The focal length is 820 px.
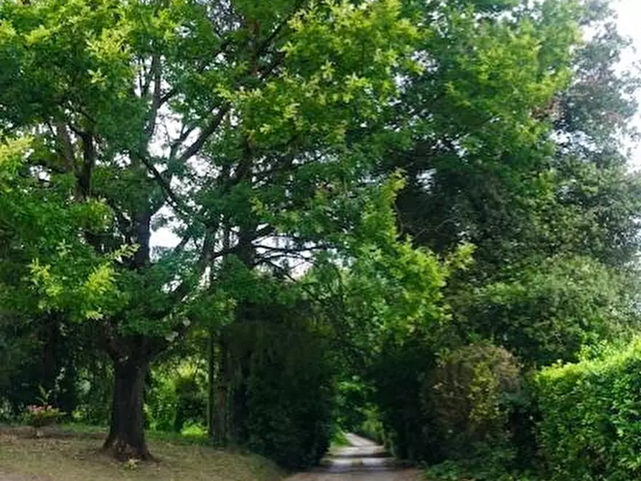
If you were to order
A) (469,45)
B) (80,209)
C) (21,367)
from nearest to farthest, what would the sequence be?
(80,209) → (469,45) → (21,367)

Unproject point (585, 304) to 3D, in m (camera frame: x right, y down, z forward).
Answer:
(5.68, 1.36, 17.66)

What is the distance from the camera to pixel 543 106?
61.2ft

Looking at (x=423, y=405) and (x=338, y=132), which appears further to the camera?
(x=423, y=405)

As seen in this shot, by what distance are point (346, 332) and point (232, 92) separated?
770 centimetres

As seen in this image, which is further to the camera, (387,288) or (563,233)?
(563,233)

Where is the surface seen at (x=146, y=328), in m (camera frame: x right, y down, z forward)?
(-3.11, 1.57, 14.65)

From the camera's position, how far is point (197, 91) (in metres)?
15.7

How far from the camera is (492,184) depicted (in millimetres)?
19359

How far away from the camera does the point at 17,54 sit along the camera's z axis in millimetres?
12820

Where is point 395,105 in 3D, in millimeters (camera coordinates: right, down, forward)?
(1578, -2860, 17391)

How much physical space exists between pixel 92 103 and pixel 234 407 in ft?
41.6

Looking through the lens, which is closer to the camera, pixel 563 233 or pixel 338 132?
pixel 338 132

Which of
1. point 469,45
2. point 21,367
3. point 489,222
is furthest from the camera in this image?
point 21,367

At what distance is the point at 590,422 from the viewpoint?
11250mm

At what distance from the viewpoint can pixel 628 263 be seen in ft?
71.3

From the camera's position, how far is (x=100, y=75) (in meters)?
12.5

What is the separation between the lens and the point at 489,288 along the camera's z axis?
18859mm

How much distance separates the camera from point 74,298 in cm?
1211

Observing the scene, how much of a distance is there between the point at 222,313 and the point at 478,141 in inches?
244

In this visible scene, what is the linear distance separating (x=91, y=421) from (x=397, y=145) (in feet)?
55.6

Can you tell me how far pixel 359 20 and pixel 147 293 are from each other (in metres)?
6.07

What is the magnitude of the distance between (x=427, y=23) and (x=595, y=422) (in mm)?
9213
